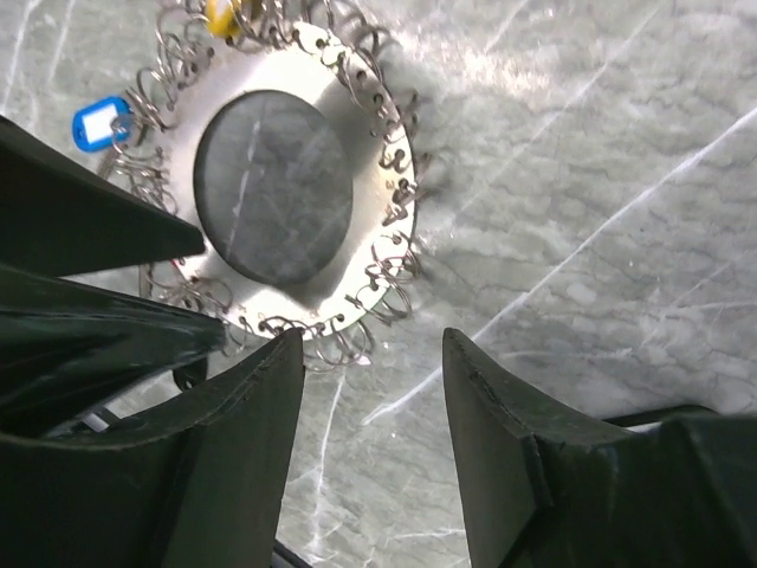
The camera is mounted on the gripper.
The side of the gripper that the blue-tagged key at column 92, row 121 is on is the left.
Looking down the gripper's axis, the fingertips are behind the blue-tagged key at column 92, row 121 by 0.137 metres.
